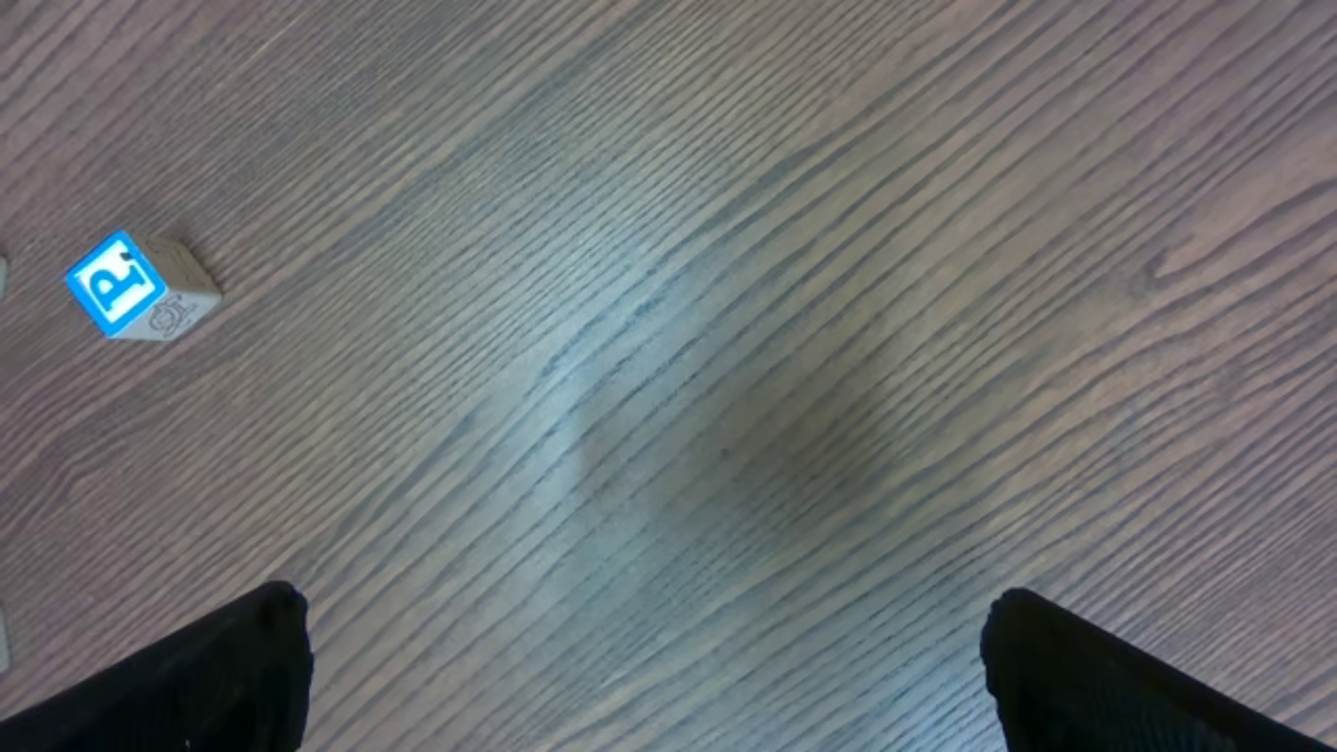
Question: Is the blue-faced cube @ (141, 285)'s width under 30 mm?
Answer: No

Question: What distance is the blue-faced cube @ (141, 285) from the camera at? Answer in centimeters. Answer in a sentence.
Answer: The blue-faced cube @ (141, 285) is at a depth of 24.9 cm.

